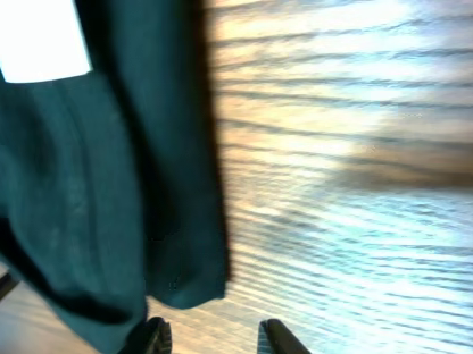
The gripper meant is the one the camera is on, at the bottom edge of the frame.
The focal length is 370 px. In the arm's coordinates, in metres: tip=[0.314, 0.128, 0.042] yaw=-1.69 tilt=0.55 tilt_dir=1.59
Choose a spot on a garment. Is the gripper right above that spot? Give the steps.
Garment: pixel (116, 213)
Where the gripper would land: (287, 239)
Gap right in the image ≈ -0.059 m
Gap up in the image ≈ 0.005 m
Image right, in the arm's axes = (cos(yaw), sin(yaw)) = (cos(-1.69), sin(-1.69)) = (-0.119, -0.993)
Image up, in the arm's axes = (-sin(yaw), cos(yaw)) = (0.993, -0.119)
Move = gap right · image right + gap up · image up = -0.059 · (-0.119, -0.993) + 0.005 · (0.993, -0.119) = (0.012, 0.058) m
Target = tip + move = (0.314, 0.128) + (0.012, 0.058) = (0.326, 0.186) m
Length of the move = √(0.012² + 0.058²) = 0.059 m
Lined up (within 0.02 m)? 0.059 ≥ 0.02, so no
